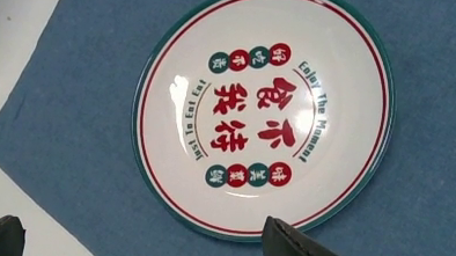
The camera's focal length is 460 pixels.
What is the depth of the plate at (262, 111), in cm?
35.0
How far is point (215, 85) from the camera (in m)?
0.374
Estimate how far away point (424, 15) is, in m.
0.313
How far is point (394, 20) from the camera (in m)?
0.321
